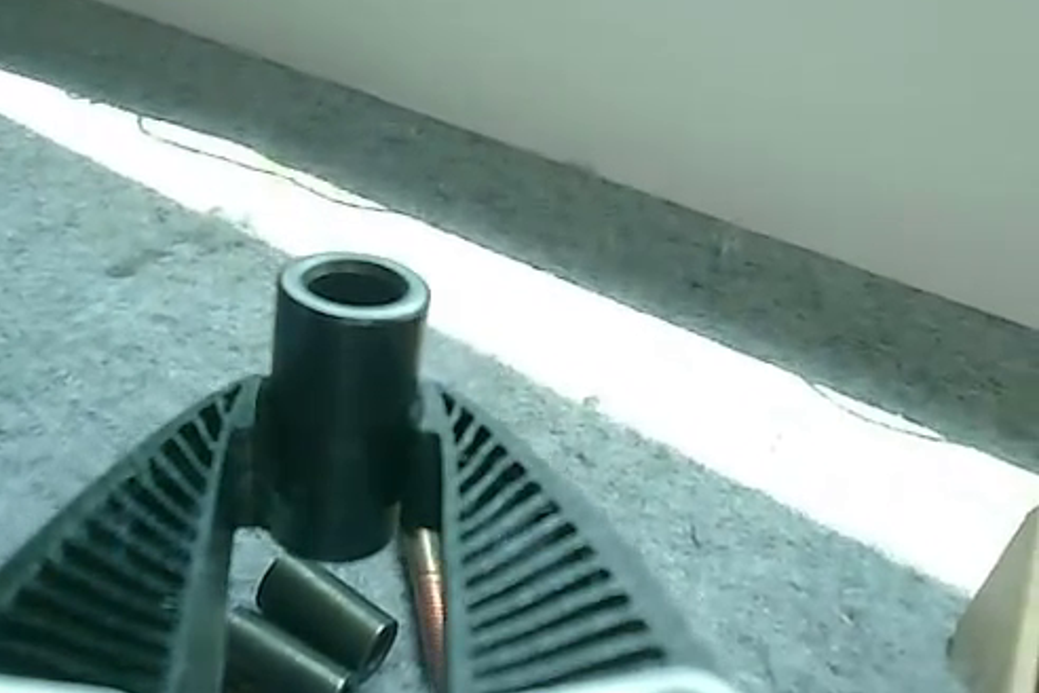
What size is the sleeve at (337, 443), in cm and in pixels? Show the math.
Real size: about 3.9 cm
Edges: (326, 561), (357, 254)
Apparent size = sqrt((357 - 326)^2 + (561 - 254)^2) = 309 px
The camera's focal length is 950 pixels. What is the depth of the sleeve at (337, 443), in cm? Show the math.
Distance from the camera = focal length * real size / apparent size = 950 * 3.9 / 309 = 12.0 cm
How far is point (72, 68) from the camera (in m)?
0.560
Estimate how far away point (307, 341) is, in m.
0.114
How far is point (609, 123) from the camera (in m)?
0.497
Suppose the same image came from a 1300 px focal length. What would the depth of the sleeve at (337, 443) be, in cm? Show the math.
Distance from the camera = focal length * real size / apparent size = 1300 * 3.9 / 309 = 16.4 cm
